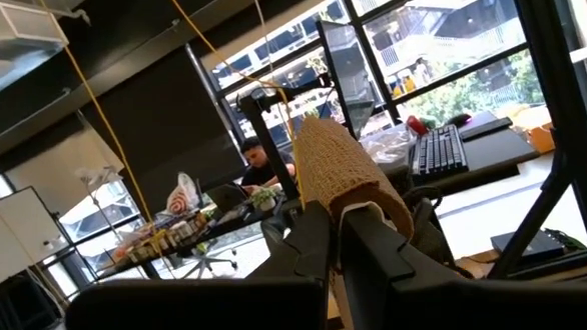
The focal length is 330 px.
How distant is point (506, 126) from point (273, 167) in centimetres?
80.6

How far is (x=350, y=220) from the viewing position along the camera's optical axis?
89 mm

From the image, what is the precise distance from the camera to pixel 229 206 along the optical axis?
2.465 metres

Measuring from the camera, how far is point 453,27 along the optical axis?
2994mm

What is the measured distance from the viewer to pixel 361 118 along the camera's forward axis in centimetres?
109.7

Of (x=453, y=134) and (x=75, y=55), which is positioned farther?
(x=75, y=55)

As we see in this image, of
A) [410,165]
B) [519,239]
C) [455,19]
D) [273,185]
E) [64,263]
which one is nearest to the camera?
[519,239]

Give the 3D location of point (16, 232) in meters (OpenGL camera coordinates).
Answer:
(-3.187, -0.779, -3.742)

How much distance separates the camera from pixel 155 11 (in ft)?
10.915

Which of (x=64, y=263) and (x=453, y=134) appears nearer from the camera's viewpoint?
(x=453, y=134)

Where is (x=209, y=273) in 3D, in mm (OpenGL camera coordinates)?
(-877, -1142, -3405)

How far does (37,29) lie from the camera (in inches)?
118.36

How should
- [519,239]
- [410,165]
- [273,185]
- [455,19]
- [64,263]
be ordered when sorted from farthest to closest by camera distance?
1. [64,263]
2. [455,19]
3. [273,185]
4. [410,165]
5. [519,239]

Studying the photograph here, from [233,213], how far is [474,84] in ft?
8.419

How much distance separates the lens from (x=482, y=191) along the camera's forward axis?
103.87 inches

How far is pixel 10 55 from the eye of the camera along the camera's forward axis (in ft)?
9.940

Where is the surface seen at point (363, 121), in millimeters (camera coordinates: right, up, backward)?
(239, 149, -1106)

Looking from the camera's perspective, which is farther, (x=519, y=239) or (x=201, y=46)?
(x=201, y=46)

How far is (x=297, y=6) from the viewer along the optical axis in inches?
125.54

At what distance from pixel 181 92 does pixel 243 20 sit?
3.257ft

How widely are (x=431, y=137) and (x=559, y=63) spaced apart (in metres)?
0.801

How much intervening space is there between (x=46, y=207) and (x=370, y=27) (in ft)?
14.253

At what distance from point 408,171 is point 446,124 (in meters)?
0.473
